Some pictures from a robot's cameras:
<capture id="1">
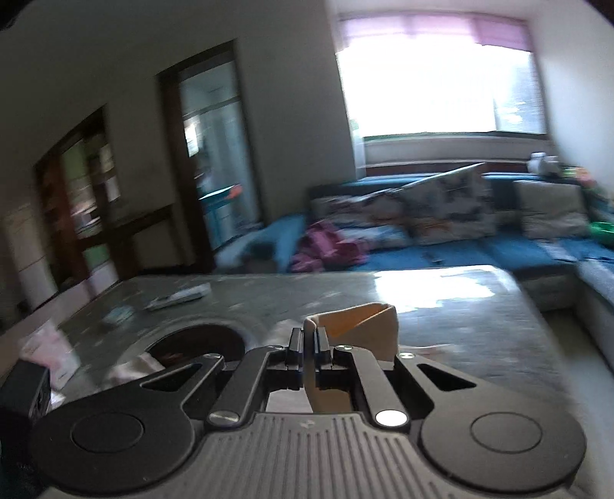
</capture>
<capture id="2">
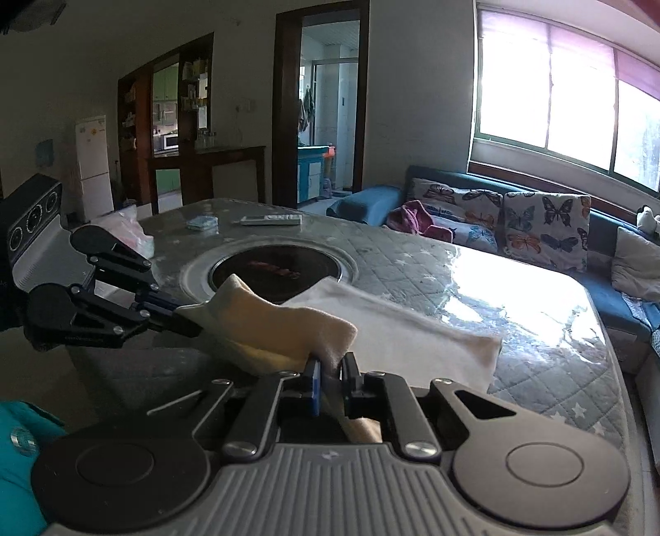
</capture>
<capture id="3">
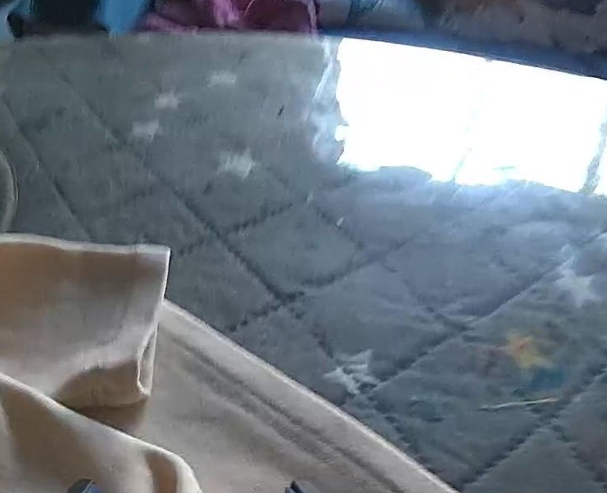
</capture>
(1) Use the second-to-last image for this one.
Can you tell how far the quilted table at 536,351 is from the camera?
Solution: 0.35 m
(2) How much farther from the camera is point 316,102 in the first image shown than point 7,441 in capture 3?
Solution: 1.67 m
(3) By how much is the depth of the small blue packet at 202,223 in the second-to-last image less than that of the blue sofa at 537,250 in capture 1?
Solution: 0.54 m
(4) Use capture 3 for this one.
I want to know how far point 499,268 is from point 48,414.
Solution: 0.21 m
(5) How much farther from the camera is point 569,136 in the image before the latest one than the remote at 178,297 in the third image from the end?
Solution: 1.17 m
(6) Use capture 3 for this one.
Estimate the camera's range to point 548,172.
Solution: 0.36 m
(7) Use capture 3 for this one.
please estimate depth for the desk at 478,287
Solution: 0.28 m
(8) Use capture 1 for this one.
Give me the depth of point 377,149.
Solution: 2.41 m
